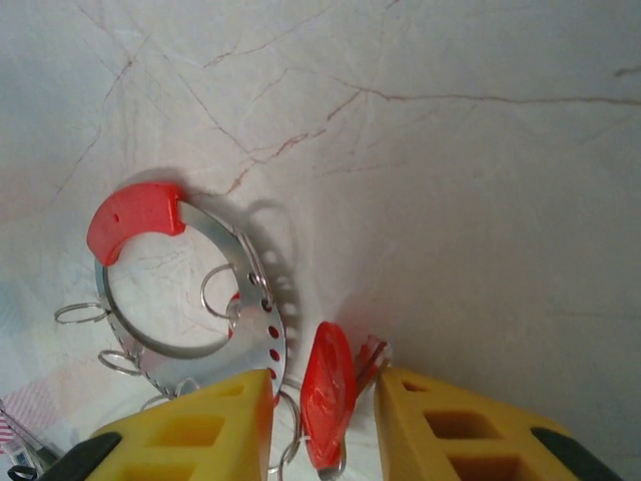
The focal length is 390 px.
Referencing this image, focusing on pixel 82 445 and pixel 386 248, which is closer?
pixel 82 445

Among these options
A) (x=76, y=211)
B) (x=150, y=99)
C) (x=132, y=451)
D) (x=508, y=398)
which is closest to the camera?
(x=132, y=451)

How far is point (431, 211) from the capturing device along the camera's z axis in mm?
78

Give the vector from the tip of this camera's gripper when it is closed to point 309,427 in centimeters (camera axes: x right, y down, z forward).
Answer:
(-0.3, 1.4, 1.1)

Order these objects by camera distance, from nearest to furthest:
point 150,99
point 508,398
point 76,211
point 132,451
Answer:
point 132,451
point 508,398
point 150,99
point 76,211

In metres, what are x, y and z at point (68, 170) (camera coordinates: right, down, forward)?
(-0.110, -0.032, 0.173)

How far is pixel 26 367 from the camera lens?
1.244ft

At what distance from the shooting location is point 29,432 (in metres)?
0.511

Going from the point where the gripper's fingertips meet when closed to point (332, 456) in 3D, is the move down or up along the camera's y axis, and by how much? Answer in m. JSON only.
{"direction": "down", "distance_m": 0.020}

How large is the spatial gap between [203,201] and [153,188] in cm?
1.8

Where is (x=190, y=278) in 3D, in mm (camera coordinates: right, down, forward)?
(-45, 13, 140)

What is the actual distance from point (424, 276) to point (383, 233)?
0.013m

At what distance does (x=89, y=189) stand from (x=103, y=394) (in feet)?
0.503

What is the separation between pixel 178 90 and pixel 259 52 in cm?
3.4

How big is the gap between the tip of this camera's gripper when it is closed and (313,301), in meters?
0.023

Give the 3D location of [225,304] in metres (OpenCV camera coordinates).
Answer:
(-0.030, 0.021, 0.133)

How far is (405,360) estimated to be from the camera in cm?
9.4

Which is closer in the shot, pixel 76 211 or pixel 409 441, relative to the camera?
pixel 409 441

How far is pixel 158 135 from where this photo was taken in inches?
4.90

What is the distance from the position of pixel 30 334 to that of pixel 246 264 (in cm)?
30.6

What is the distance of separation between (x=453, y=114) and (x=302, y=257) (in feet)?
0.167

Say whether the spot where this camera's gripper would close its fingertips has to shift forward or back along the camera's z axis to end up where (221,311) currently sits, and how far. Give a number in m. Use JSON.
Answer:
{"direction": "forward", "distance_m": 0.043}

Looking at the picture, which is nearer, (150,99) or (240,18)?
(240,18)

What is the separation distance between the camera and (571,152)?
61 millimetres

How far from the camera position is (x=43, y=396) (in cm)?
37.4

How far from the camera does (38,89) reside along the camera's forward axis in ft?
0.544

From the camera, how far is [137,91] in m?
0.124
